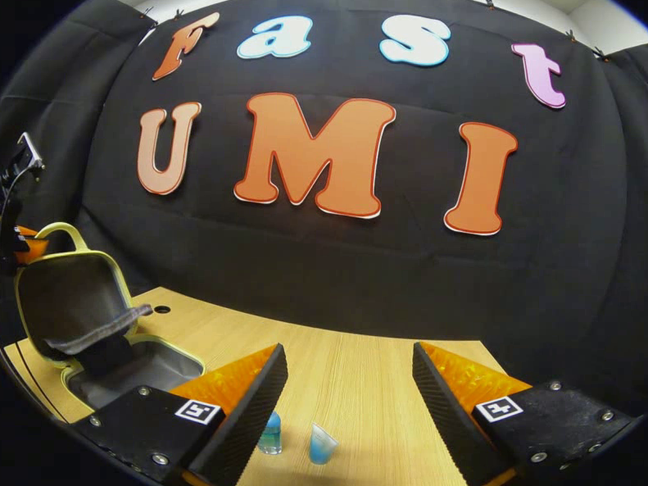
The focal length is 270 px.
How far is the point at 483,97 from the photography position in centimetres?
44.5

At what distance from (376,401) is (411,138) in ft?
2.051

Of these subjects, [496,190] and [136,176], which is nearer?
[496,190]

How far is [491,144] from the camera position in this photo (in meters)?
0.471

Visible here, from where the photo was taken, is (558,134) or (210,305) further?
(210,305)

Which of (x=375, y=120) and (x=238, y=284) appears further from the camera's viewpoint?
(x=238, y=284)

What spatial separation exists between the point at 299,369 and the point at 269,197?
1.464 feet

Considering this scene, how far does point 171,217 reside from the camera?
2.185 ft

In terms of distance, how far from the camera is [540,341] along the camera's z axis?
1.813ft

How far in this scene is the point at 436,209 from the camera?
1.765ft

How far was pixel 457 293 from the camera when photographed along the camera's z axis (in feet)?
1.932

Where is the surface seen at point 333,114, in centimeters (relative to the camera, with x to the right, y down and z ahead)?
(1.5, -32.4, 52.1)

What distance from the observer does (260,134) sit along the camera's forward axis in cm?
55.9

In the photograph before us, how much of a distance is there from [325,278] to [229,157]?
1.357ft

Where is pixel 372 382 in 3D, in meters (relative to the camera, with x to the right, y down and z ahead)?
(0.096, 0.341, 0.485)

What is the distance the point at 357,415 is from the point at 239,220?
1.821 ft

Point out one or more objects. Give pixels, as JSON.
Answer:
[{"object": "blue bottle", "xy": [269, 432]}, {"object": "tube", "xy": [322, 446]}]

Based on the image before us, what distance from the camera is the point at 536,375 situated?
1.892ft
